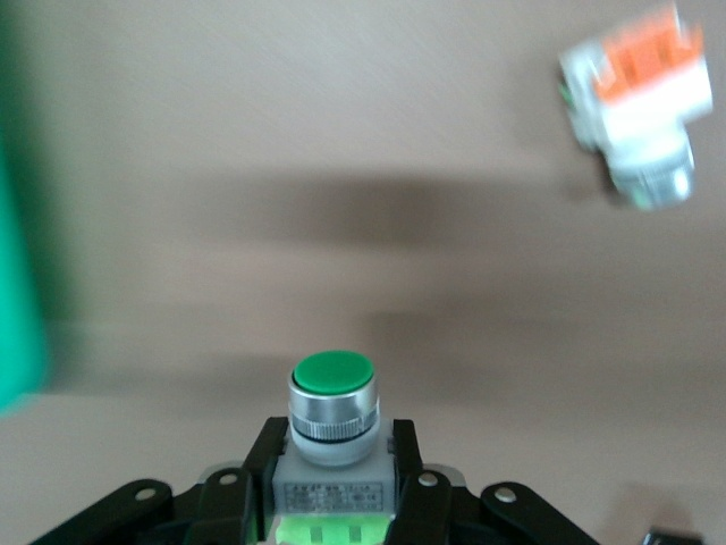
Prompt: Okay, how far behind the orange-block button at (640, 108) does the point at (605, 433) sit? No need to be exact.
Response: Estimated 8 cm.

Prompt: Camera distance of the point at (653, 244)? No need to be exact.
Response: The camera is 20 cm from the point at (653, 244).

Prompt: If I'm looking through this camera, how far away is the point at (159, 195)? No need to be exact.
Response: It's about 19 cm away.

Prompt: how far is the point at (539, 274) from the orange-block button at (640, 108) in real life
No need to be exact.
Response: About 8 cm, straight-line.

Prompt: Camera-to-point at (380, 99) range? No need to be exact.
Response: The point at (380, 99) sits about 18 cm away.

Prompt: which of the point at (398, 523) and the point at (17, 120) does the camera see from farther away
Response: Looks like the point at (17, 120).

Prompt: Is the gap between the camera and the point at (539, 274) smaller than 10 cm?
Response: no

